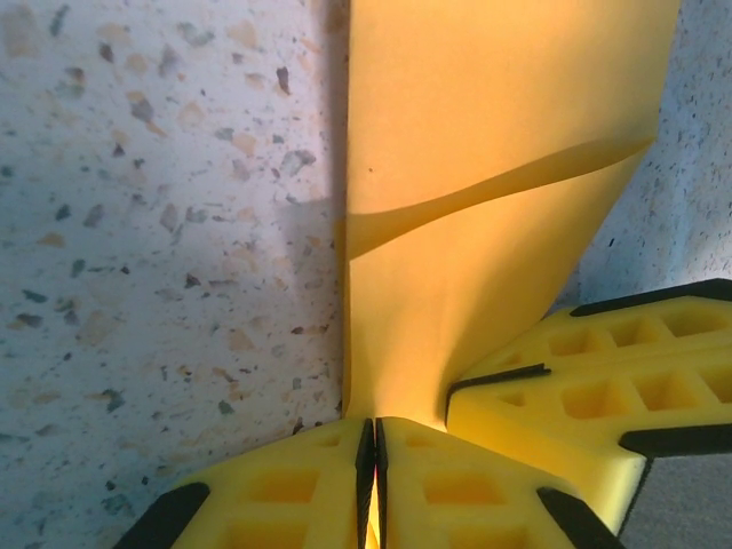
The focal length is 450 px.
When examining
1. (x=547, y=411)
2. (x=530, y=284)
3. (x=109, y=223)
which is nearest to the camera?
(x=109, y=223)

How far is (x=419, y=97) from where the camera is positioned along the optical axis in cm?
7.8

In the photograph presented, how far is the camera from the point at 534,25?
89 millimetres

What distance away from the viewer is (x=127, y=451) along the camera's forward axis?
0.067 m

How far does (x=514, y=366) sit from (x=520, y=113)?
0.055 meters

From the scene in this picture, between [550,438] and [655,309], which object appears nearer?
[550,438]

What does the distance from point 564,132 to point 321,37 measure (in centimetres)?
6.4

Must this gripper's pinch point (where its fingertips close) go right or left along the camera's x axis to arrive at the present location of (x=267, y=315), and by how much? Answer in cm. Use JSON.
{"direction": "left", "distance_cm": 1.8}

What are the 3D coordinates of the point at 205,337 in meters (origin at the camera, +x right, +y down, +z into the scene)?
(-0.025, 0.010, 0.069)

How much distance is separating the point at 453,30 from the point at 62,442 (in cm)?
9.0

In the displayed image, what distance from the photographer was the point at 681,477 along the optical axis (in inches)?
2.63

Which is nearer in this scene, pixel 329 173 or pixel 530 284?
pixel 329 173

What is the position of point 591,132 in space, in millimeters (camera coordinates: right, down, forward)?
(56, -35, 109)

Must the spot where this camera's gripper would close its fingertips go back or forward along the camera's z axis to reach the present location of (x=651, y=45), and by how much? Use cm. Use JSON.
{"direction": "forward", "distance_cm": 1.8}

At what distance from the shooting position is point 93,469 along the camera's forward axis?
0.065 meters

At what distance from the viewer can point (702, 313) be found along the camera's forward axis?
0.095 meters

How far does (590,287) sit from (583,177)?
3.6 centimetres

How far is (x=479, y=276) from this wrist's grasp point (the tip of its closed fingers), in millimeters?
41

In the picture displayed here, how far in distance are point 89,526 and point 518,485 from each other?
0.064 metres

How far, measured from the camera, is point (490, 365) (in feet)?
0.338

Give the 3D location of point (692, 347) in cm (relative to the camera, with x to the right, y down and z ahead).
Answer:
(6.4, 1.4, 8.6)

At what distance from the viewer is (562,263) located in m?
0.114

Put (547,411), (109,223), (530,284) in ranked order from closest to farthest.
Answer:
(109,223) → (547,411) → (530,284)

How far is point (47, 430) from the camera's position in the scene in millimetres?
60

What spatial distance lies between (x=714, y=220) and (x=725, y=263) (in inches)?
1.21

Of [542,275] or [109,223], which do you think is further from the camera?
[542,275]

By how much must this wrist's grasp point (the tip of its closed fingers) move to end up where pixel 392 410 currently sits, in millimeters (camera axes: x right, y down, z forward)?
(4, -6, 1)
